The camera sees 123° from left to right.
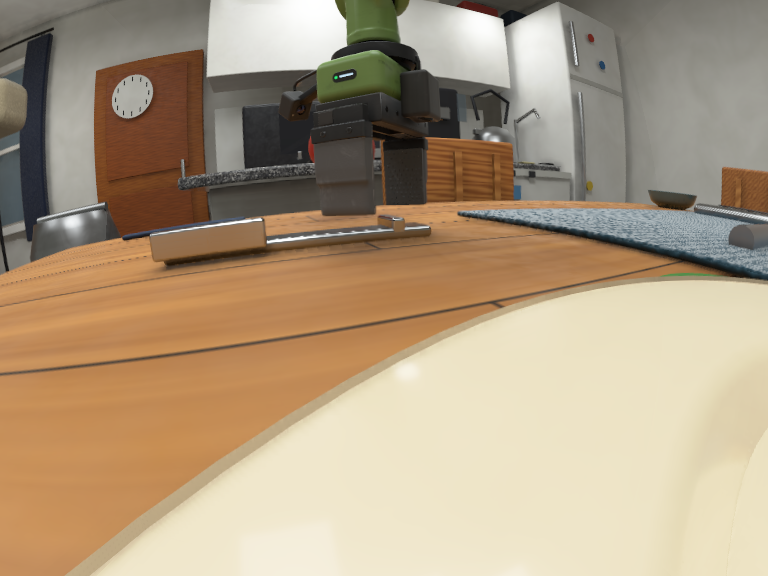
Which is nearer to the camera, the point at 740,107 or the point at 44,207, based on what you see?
the point at 740,107

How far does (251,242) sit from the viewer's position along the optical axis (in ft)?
0.799

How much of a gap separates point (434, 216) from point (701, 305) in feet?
1.390

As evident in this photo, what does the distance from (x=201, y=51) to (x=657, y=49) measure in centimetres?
350.4

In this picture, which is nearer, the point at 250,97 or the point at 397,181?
the point at 397,181

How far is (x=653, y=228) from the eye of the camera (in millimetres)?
293

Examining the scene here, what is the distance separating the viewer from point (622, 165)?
224.4 centimetres

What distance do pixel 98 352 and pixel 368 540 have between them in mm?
122

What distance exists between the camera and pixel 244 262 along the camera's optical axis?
232mm

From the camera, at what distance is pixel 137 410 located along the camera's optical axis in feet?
0.220

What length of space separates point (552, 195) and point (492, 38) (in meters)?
1.342

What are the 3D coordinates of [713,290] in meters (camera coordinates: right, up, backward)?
(0.101, -0.001, -0.076)

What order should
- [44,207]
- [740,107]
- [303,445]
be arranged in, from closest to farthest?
[303,445] → [740,107] → [44,207]

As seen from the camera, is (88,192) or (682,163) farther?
(88,192)

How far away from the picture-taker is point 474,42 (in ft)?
7.020

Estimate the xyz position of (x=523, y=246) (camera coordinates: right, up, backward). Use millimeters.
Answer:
(100, 30, -242)

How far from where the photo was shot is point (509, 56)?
2.358m

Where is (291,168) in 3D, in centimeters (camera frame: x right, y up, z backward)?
(-43.9, 56.8, -159.1)

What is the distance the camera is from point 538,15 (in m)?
1.926

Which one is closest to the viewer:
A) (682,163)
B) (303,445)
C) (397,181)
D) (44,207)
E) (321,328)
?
(303,445)

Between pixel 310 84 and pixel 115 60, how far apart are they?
1.785 meters

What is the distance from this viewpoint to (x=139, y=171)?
2178 millimetres

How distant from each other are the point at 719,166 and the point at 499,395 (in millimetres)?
2806
